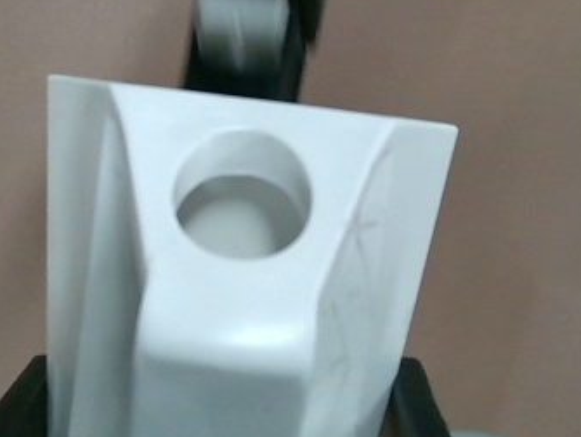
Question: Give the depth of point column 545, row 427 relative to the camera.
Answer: About 24.9 in

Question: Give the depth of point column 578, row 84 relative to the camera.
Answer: About 26.6 in

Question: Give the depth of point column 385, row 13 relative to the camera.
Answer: About 24.3 in

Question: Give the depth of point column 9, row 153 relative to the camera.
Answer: About 20.1 in

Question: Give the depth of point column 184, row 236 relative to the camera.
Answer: About 4.1 in

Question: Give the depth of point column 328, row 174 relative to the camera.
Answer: About 4.4 in

